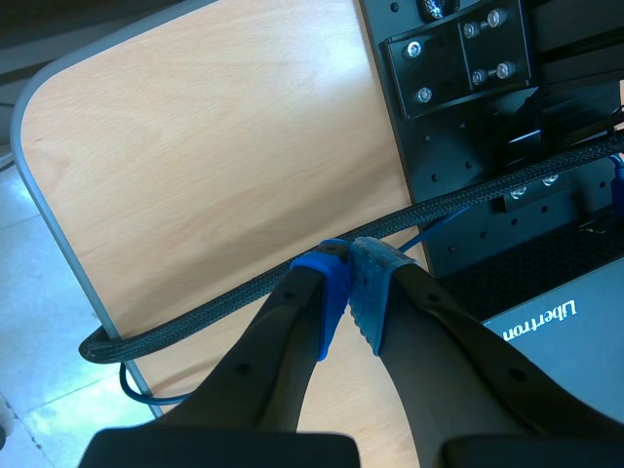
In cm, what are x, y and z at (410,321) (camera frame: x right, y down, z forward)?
(2.3, 1.9, 9.3)

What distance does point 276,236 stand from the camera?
27.8 cm

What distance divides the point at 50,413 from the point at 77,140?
43.91 inches

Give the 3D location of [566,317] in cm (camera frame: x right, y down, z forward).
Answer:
(17.1, 5.2, 25.8)

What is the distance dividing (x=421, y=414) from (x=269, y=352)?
4.3cm

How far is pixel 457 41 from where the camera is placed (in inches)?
10.06

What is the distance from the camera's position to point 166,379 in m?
0.28

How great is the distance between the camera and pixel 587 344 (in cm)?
26.9

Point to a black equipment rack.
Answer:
[487,97]

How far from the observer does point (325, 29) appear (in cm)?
25.4

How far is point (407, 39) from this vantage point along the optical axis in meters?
0.25

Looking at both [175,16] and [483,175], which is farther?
[483,175]

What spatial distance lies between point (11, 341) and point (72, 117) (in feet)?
3.35

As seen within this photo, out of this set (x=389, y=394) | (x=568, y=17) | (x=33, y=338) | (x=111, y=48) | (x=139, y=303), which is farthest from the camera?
(x=33, y=338)

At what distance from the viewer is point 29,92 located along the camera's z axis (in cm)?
22.4

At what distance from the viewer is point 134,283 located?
0.26 metres

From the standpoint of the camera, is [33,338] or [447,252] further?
[33,338]

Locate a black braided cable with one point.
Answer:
(245,293)

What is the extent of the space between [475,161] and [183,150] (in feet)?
0.70
